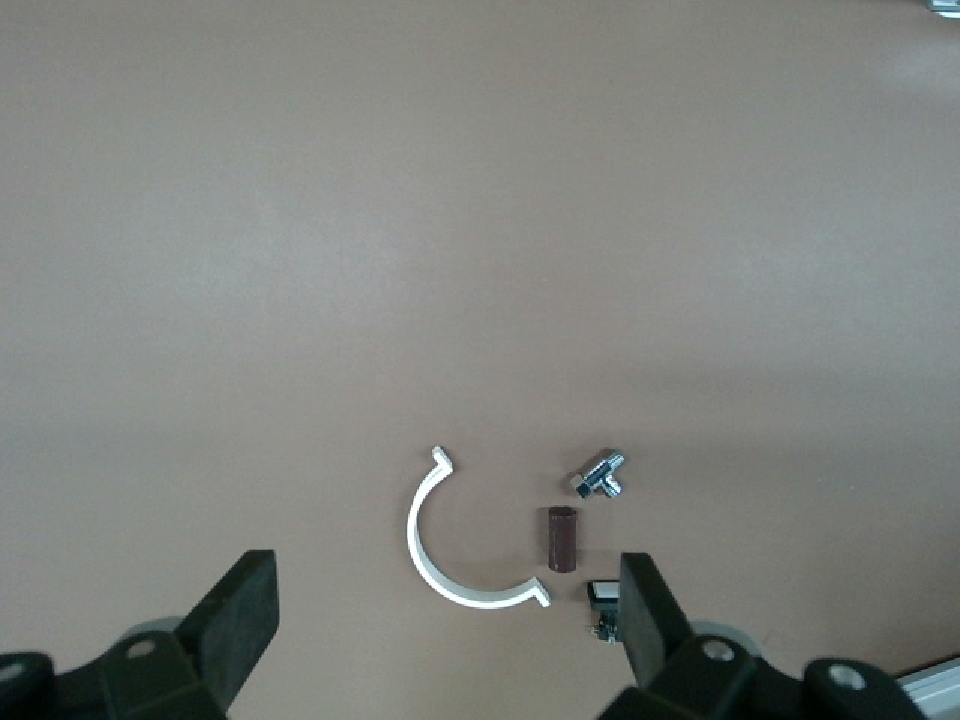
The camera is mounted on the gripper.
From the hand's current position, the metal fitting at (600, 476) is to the right.
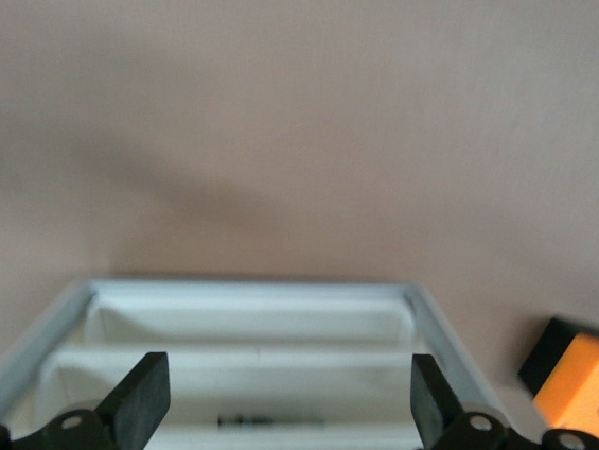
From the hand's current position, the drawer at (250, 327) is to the left.
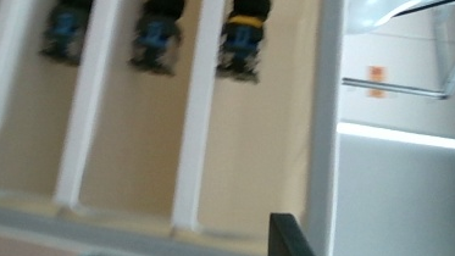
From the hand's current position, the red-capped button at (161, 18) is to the right.
